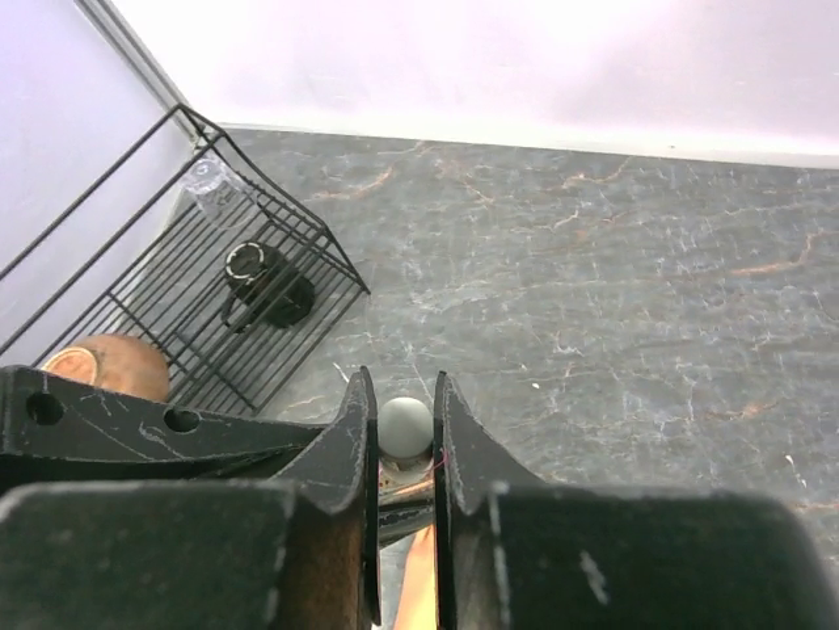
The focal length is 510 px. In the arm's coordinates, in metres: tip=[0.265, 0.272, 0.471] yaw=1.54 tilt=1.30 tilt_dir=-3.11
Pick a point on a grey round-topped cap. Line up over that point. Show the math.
Grey round-topped cap: pixel (404, 425)
Where the gripper would land: (502, 507)
Gap right in the image ≈ 0.001 m
Gap up in the image ≈ -0.013 m (as if seen from straight overhead; perspective puts the point's pixel above the landing spot)
Image right, in the arm's axes = (cos(yaw), sin(yaw)) = (cos(1.54), sin(1.54)) = (0.031, 1.000)
Image up, in the arm's axes = (-sin(yaw), cos(yaw)) = (-1.000, 0.031)
Move = gap right * image right + gap up * image up = 0.001 * (0.031, 1.000) + (-0.013) * (-1.000, 0.031) = (0.013, 0.001) m
Goal = tip + move = (0.265, 0.272) + (0.013, 0.001) = (0.278, 0.273) m
Distance to move = sqrt(0.013^2 + 0.001^2) = 0.013 m
Already lined up (within 0.02 m)? 0.013 < 0.02, so yes
